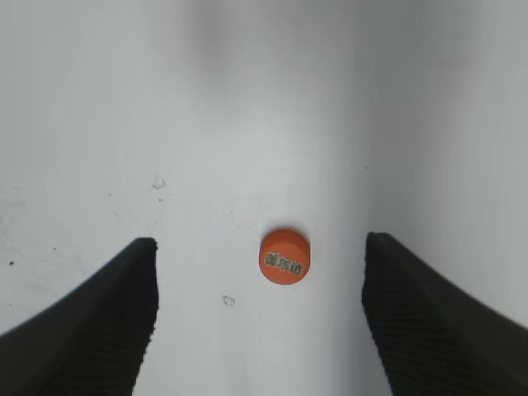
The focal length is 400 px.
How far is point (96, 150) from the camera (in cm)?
21.7
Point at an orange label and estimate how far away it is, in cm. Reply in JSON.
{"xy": [285, 249], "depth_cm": 22.2}
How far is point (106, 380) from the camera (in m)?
0.08
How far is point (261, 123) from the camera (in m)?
0.20
